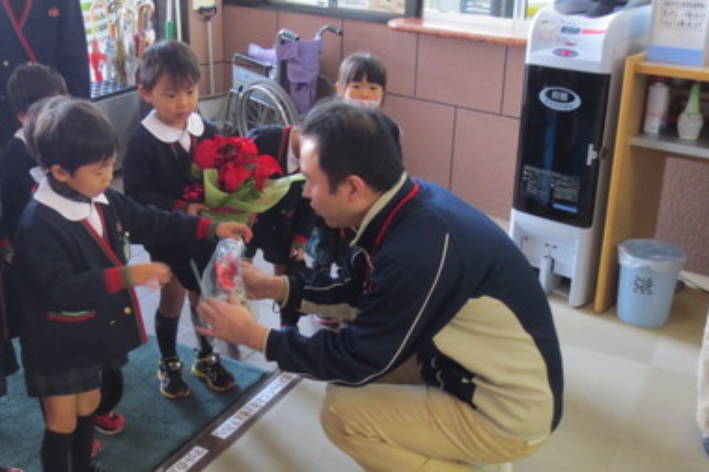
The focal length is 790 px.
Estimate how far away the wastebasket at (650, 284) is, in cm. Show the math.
Opposite edges: (650, 239), (650, 329)
Actual span ≈ 32.7 cm
Span in the image = 329 - 239 = 90 px
Distance from the camera = focal length * actual span / span in the image = 790 * 32.7 / 90 = 287.0 cm
